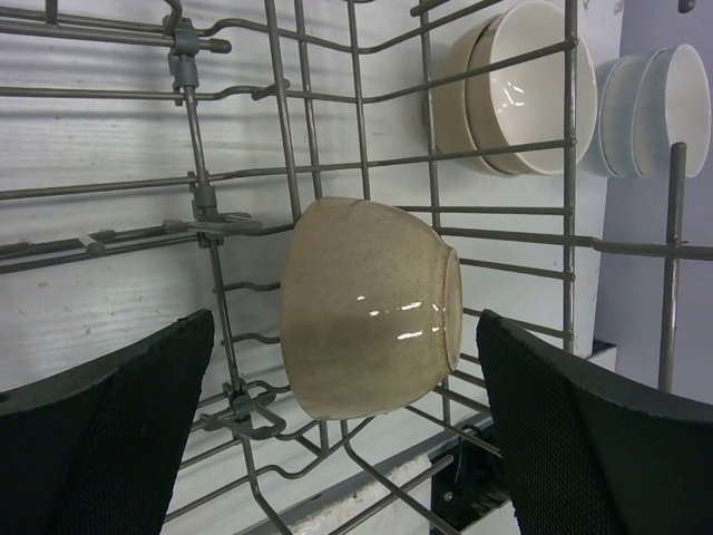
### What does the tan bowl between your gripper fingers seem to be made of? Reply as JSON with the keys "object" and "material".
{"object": "tan bowl", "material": "glazed ceramic"}

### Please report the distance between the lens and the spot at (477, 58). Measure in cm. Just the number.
28.4

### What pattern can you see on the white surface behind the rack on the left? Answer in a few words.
Faint streaky wood grain

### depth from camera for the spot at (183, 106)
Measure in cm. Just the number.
23.2

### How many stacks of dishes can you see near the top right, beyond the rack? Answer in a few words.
Two stacks

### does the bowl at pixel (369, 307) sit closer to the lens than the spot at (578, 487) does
no

